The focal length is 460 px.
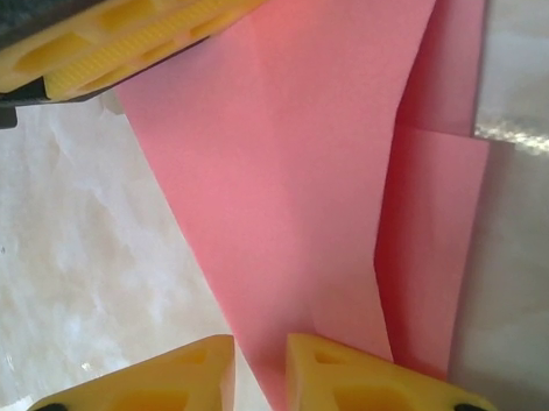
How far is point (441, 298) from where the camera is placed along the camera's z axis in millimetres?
76

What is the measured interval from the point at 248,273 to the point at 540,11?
0.072 meters

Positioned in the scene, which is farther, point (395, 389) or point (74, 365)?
point (74, 365)

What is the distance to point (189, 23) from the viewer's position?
0.075 meters

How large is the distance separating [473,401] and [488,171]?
0.109ft

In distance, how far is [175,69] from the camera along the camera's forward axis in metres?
0.112

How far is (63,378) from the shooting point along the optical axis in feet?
0.565

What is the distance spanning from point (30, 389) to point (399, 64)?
0.656 ft

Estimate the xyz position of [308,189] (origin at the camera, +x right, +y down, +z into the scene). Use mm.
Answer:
(7, -3, 90)

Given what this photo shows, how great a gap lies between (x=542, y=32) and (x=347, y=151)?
3.5 cm

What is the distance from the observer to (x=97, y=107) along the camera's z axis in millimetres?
140

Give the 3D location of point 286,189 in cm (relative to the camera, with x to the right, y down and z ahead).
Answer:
(0.2, -0.3, 9.3)

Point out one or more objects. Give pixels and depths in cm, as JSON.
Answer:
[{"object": "paper", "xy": [295, 167], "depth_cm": 9.1}]

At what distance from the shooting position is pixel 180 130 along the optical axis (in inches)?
4.46

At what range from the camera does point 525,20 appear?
6.5 centimetres

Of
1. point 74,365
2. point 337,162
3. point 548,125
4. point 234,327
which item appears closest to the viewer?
point 548,125

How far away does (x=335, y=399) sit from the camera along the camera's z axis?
0.067 meters
